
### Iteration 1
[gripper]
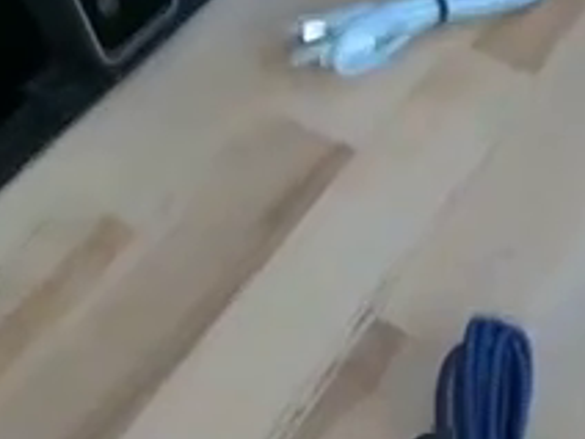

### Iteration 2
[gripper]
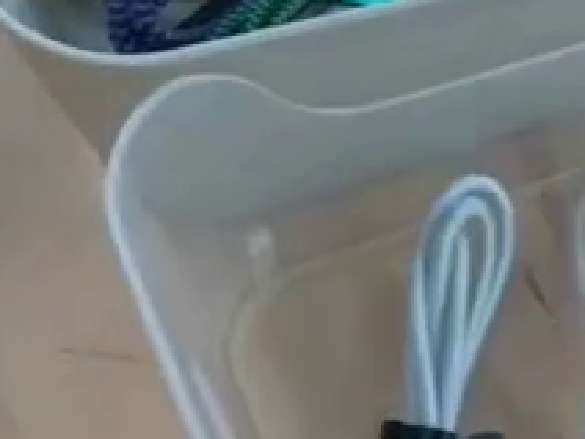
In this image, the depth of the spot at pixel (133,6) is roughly 0.211m.
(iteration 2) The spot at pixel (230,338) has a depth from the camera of 0.219m.
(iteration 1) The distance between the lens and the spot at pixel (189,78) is 0.372m.
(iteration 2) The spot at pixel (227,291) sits 0.223m from the camera.
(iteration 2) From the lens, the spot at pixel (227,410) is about 0.212m away.
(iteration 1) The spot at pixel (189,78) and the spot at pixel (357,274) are 0.111m apart.
